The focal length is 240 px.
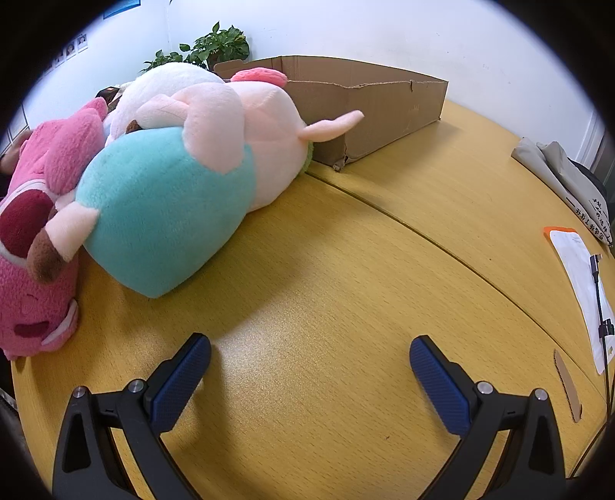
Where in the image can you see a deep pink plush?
(42, 215)

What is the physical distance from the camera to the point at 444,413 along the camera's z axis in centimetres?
6.7

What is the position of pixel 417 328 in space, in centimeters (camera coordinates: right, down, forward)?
(6.1, 3.5, 12.0)

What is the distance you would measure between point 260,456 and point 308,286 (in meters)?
0.10

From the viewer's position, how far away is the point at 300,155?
0.519 ft

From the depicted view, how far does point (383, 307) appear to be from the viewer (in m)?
0.13

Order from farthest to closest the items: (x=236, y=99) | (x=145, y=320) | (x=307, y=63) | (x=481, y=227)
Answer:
1. (x=307, y=63)
2. (x=481, y=227)
3. (x=145, y=320)
4. (x=236, y=99)

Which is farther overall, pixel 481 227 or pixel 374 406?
pixel 481 227

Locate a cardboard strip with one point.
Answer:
(567,385)

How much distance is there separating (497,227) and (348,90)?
18.0cm

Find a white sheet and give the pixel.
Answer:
[580, 285]

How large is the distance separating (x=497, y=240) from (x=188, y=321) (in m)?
0.25

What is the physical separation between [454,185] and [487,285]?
12.4 cm

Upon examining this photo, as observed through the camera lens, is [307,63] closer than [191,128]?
No

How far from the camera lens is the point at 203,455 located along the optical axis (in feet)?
0.26

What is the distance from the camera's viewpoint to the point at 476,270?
142mm

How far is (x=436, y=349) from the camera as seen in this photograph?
8.9 centimetres

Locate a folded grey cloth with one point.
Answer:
(561, 173)

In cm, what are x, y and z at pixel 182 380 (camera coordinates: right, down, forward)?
(-5.0, 4.5, 7.7)

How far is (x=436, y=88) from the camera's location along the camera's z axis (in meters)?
0.25

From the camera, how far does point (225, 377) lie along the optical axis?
0.11 metres
